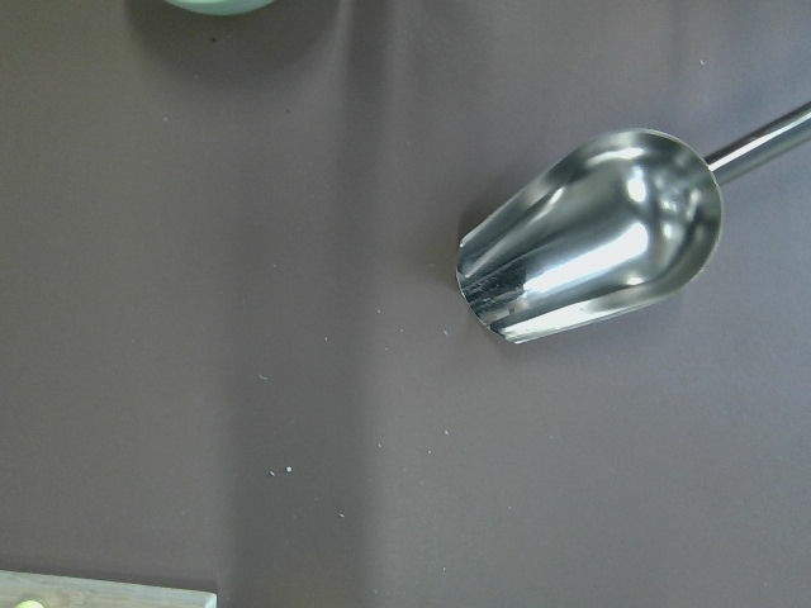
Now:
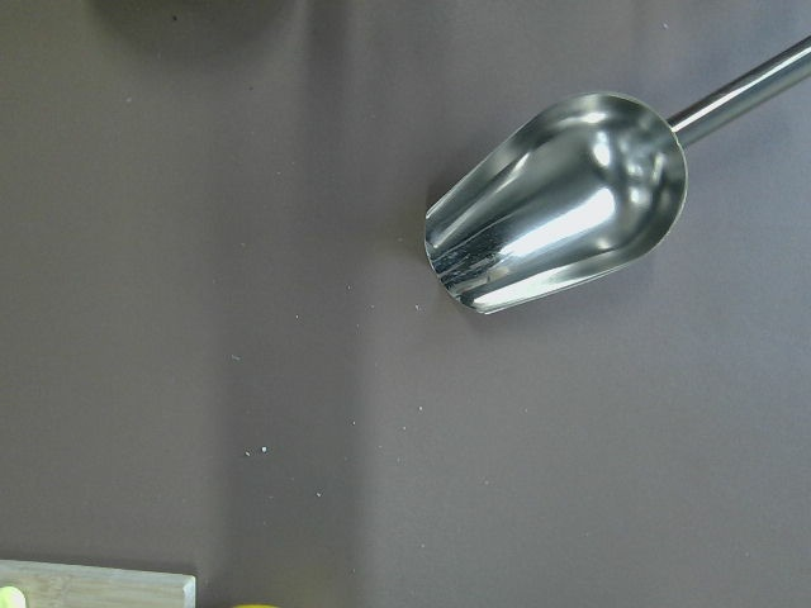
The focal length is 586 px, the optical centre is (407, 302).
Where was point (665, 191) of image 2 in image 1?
[700, 228]
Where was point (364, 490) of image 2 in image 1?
[387, 514]
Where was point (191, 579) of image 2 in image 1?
[213, 597]
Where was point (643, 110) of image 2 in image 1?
[680, 148]
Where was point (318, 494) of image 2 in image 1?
[341, 516]
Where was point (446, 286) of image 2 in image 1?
[477, 314]
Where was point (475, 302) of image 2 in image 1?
[506, 330]
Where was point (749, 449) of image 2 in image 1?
[772, 484]
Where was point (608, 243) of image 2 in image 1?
[640, 278]
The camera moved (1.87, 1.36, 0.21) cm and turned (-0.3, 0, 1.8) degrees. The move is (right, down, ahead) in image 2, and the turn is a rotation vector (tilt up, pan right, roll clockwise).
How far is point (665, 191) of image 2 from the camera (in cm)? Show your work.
Match in image 1: (700, 228)
Lens distortion: small
Corrected for the turn = (700, 228) rotated by (0.3, 0, -1.8) degrees = (698, 216)
Shift in x = 698 - 665 = 33 px
Pixels from centre = 698 - 407 = 291 px
Depth = (focal length * move right - pixels from centre * move ahead) / shift = (586 * 1.87 - 291 * 0.21) / 33 = (1095.82 - 61.11) / 33 = 1034.71 / 33 = 31.4 cm
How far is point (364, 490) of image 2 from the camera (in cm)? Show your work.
Match in image 1: (387, 514)
Lens distortion: small
Corrected for the turn = (387, 514) rotated by (0.3, 0, -1.8) degrees = (394, 511)
Shift in x = 394 - 364 = 30 px
Pixels from centre = 394 - 407 = -13 px
Depth = (focal length * move right - pixels from centre * move ahead) / shift = (586 * 1.87 - (-13) * 0.21) / 30 = (1095.82 - (-2.73)) / 30 = 1098.55 / 30 = 36.6 cm
